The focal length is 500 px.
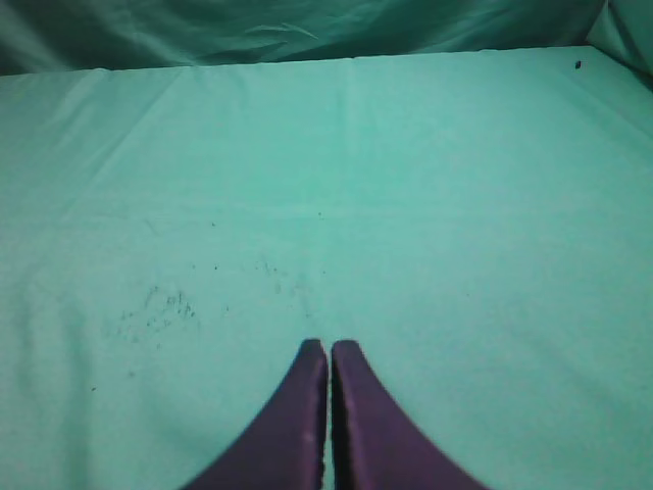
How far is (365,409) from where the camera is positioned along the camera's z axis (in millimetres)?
83

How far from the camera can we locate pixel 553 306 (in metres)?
0.299

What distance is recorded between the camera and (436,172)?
1.400ft

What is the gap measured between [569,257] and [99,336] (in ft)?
0.998

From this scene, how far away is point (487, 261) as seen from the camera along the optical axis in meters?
0.335

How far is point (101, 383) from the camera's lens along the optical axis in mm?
284

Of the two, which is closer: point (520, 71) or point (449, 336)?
point (449, 336)

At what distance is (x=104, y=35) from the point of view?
2.366 ft

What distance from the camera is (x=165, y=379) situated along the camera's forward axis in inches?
11.11

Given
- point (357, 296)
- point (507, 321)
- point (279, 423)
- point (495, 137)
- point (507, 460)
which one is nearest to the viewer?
point (279, 423)

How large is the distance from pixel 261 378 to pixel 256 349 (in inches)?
0.81

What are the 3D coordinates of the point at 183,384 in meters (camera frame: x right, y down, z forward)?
(-0.081, 0.087, 0.279)

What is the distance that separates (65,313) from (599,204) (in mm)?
380

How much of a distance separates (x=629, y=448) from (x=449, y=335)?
0.098 m

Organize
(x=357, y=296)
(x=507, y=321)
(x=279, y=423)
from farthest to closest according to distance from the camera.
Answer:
(x=357, y=296) > (x=507, y=321) > (x=279, y=423)

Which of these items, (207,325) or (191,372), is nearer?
(191,372)

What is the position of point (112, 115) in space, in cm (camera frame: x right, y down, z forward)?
(-25.1, -12.9, 58.7)

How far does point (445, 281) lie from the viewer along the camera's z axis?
324 mm

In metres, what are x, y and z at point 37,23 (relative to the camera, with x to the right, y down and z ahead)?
(-0.418, -0.291, 0.724)

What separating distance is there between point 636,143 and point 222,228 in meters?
0.355

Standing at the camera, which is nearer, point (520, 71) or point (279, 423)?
point (279, 423)

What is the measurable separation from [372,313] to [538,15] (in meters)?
0.507

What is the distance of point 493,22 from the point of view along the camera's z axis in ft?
2.098
